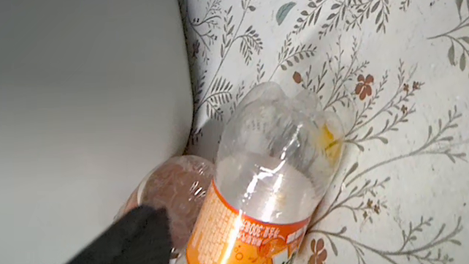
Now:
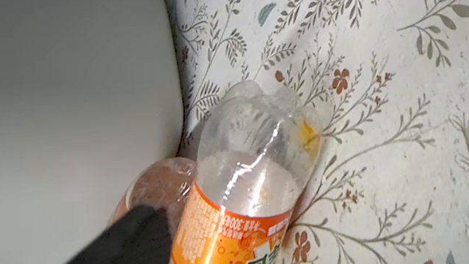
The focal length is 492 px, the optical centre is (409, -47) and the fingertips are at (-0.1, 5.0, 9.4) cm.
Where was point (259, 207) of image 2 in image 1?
[279, 213]
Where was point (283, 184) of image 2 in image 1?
[302, 190]
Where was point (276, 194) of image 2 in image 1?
[294, 200]
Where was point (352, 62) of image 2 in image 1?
[377, 68]
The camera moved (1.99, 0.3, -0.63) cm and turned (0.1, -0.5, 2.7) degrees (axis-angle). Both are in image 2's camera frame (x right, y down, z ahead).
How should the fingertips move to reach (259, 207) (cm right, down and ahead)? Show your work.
Same point in image 1: (279, 213)
Lens distortion: small
Corrected for the turn = (279, 213) rotated by (-0.1, 0.5, -2.7) degrees = (296, 219)
Parallax in x = 296 - 259 = 37 px
Pixels from centre = 296 - 409 = -113 px
Depth = (focal length · move right - pixels from centre · move ahead) / parallax = (492 · 1.99 - (-113) · (-0.63)) / 37 = (979.08 - 71.19) / 37 = 907.89 / 37 = 24.5 cm
Right of the camera ≈ -7.5 cm
Down from the camera ≈ 11.8 cm
From the fingertips = (right, down, depth) - fingertips = (-7.5, 11.8, 24.5) - (-0.1, 5.0, 9.4) = (-7.4, 6.8, 15.1) cm
If I closed now, would that point be between the fingertips? no
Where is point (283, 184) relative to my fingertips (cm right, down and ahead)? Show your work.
Same point in image 1: (302, 190)
Lens distortion: small
Corrected for the turn = (302, 190) rotated by (-0.1, 0.5, -2.7) degrees = (318, 195)
Parallax in x = 318 - 283 = 35 px
Pixels from centre = 318 - 409 = -91 px
Depth = (focal length · move right - pixels from centre · move ahead) / parallax = (492 · 1.99 - (-91) · (-0.63)) / 35 = (979.08 - 57.33) / 35 = 921.75 / 35 = 26.3 cm
Right of the camera ≈ -6.7 cm
Down from the camera ≈ 11.6 cm
From the fingertips = (right, down, depth) - fingertips = (-6.7, 11.6, 26.3) - (-0.1, 5.0, 9.4) = (-6.6, 6.6, 16.9) cm
If I closed now, would that point be between the fingertips? no
